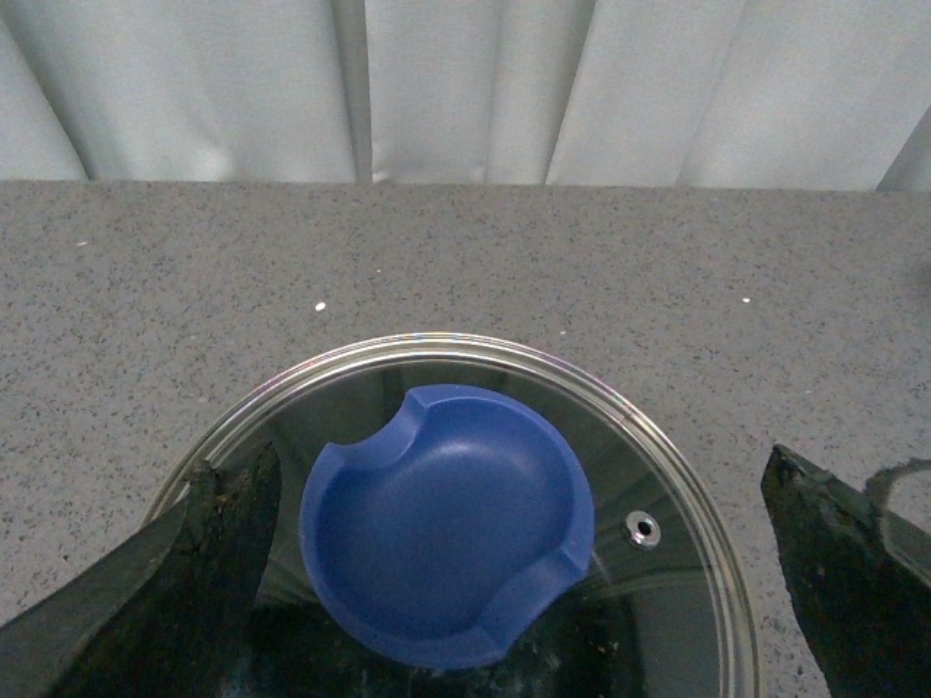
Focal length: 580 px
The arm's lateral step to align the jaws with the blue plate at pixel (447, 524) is 0.5 inches to the left.
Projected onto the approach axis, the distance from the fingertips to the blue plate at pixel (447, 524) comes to 0.4 inches.
